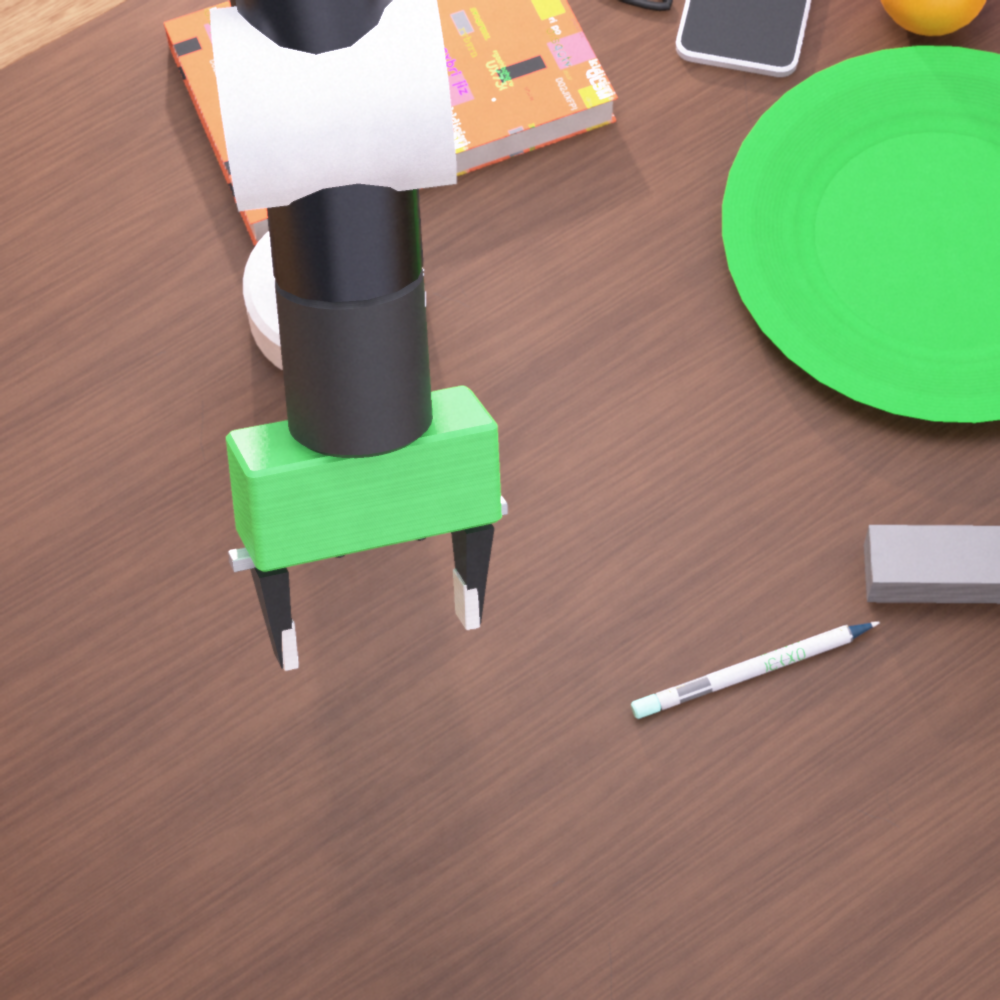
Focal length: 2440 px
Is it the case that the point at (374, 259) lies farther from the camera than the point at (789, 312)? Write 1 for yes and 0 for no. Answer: 0
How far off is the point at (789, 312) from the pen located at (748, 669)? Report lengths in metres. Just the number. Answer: 0.21
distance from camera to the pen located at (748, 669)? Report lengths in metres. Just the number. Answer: 1.24
